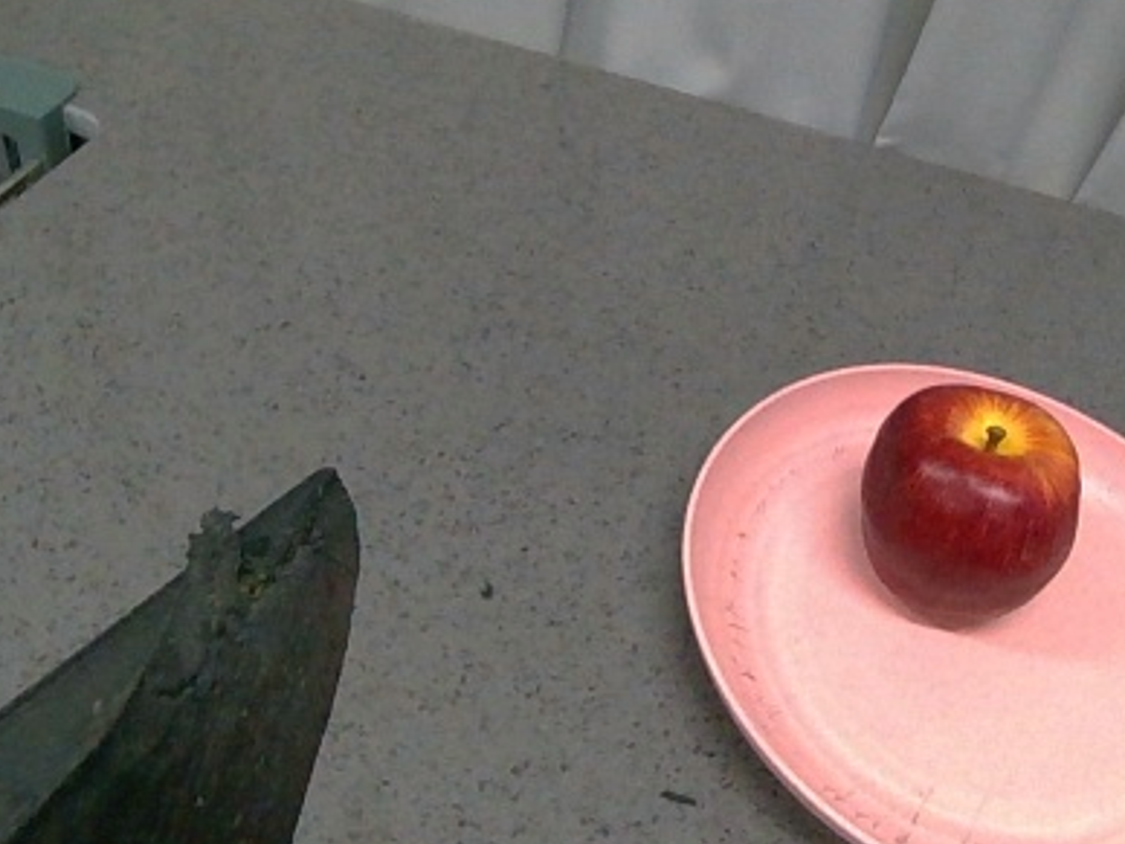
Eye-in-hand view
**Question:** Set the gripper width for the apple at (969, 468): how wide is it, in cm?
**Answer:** Somewhere near 7.2 centimeters.

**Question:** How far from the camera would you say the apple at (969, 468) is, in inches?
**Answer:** Close to 15.1 inches.

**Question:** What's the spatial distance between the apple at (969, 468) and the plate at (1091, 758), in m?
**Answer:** I get 0.108 meters.

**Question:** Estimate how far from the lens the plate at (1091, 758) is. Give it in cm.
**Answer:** Its depth is about 38.8 centimeters.

